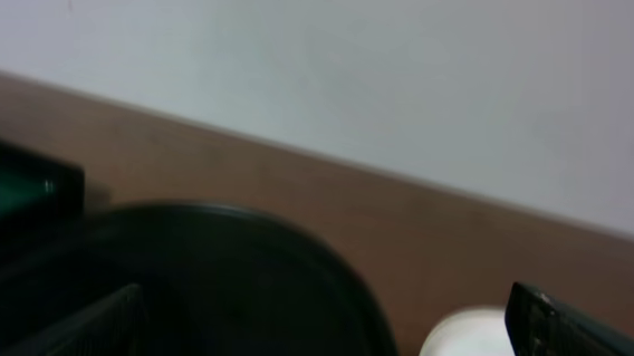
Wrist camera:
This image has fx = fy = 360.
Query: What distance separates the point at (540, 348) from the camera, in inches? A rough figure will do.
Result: 3 in from the camera.
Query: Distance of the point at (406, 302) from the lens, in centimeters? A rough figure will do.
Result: The point at (406, 302) sits about 36 cm away.
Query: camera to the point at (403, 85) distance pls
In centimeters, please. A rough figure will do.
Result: Roughly 57 cm from the viewpoint.
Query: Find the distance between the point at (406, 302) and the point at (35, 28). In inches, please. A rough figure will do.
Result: That's roughly 35 in.
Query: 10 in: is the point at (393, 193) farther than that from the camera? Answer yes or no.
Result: Yes
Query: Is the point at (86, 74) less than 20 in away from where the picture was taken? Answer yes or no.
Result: No
